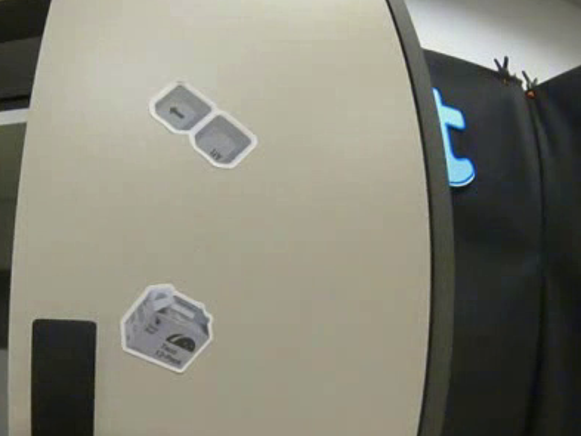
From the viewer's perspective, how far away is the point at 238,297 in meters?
0.261

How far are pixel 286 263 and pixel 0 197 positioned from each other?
49.4 cm

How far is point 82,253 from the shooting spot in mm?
250

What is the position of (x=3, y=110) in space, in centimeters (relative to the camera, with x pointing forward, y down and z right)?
(62.7, -21.6, -42.0)

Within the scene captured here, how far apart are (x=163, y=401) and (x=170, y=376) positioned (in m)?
0.017

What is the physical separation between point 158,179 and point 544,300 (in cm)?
101.1

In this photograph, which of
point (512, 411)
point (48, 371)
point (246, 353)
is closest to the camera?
point (48, 371)

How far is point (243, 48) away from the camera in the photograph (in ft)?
1.028

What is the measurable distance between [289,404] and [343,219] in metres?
0.127

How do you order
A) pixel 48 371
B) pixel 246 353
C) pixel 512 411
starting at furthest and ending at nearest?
pixel 512 411 > pixel 246 353 > pixel 48 371

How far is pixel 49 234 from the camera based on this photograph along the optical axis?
25.1 cm

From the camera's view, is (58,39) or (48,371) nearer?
(48,371)

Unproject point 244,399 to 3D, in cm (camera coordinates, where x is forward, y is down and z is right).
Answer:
(24.6, 11.4, -2.2)

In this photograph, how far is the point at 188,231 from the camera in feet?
0.873

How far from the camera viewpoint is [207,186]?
0.276 metres

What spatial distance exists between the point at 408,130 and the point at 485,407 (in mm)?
854

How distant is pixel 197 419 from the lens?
0.778 ft

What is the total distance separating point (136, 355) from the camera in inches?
9.45

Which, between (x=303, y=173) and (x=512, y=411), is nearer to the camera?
(x=303, y=173)

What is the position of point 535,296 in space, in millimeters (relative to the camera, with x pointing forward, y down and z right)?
(997, 161, 585)

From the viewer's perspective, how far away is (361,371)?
0.870ft

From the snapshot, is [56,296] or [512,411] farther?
[512,411]

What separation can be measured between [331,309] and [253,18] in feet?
0.777
